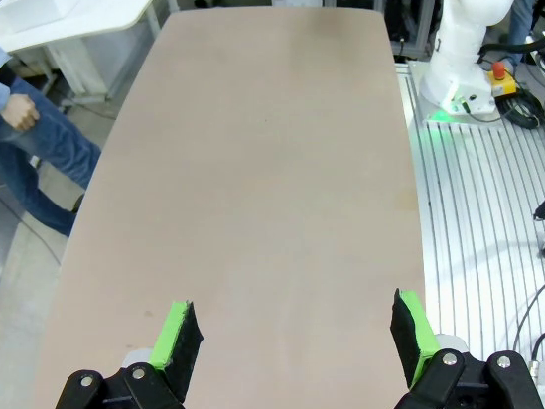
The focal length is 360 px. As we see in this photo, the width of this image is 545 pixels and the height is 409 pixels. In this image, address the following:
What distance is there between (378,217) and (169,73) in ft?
1.866

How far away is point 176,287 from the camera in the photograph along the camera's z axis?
0.521m

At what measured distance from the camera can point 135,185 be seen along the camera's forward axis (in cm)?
62.3

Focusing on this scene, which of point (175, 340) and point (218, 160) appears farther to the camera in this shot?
point (218, 160)

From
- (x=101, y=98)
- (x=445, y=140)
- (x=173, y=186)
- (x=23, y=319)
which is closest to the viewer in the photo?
(x=173, y=186)

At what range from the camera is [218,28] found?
2.847 ft

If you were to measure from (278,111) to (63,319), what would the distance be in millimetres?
545

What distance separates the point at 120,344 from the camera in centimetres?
47.6

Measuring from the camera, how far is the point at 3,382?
118.5 centimetres

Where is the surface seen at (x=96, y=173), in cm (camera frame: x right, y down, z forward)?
(-34.2, -6.0, 64.4)

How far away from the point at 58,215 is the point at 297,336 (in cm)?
123.9

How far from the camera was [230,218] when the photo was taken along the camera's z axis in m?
0.575

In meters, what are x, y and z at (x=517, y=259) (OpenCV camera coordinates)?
(0.520, 0.118, 0.634)

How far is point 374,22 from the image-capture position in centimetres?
84.7

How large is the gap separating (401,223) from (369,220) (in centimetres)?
5.2

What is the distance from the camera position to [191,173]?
0.626m

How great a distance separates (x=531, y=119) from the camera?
0.810m

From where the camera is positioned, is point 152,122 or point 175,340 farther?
point 152,122

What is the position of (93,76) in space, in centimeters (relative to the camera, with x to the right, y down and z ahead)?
(-115.9, -83.2, 204.7)

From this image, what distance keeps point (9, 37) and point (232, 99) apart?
1124 millimetres

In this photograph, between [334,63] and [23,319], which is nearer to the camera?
[334,63]

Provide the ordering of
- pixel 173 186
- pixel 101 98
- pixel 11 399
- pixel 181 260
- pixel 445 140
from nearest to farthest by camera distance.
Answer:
pixel 181 260 → pixel 173 186 → pixel 445 140 → pixel 11 399 → pixel 101 98

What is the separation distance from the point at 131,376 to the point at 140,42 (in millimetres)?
2779
